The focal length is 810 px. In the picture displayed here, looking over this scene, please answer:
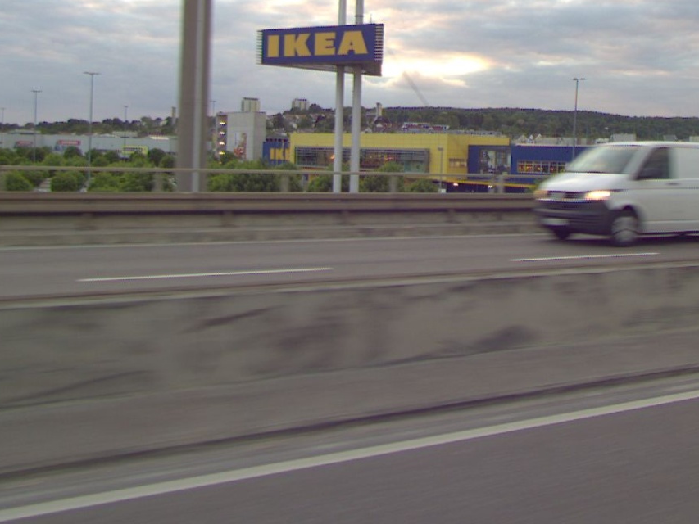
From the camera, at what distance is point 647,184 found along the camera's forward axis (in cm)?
1430

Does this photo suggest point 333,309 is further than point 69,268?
No

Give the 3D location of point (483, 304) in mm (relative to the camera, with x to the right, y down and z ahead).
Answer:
(1028, 314, 6143)

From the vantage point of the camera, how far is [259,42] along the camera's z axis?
7404 centimetres

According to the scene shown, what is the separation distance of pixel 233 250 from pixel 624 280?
7.07m

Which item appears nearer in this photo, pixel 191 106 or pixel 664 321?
pixel 664 321

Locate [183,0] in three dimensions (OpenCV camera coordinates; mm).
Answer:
(-3920, -5992, 19133)

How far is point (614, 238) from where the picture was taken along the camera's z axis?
613 inches

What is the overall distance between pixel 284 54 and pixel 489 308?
69.4m

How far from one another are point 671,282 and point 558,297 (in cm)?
130

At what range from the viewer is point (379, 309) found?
5750mm

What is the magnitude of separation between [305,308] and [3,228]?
952 centimetres

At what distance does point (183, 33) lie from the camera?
63.3 ft

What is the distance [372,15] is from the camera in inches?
2738

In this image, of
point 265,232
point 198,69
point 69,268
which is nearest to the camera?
point 69,268

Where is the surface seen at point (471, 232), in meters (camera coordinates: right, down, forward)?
(2.53, -0.59, 16.49)

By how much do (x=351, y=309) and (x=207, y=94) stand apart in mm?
14935

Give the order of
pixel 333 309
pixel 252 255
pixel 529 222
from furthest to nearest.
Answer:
pixel 529 222 → pixel 252 255 → pixel 333 309

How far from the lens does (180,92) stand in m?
19.5

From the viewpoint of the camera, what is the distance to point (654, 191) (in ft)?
46.8

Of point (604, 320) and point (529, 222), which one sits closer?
point (604, 320)

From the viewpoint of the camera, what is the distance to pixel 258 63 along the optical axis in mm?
74376

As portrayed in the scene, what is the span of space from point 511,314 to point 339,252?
21.0 ft
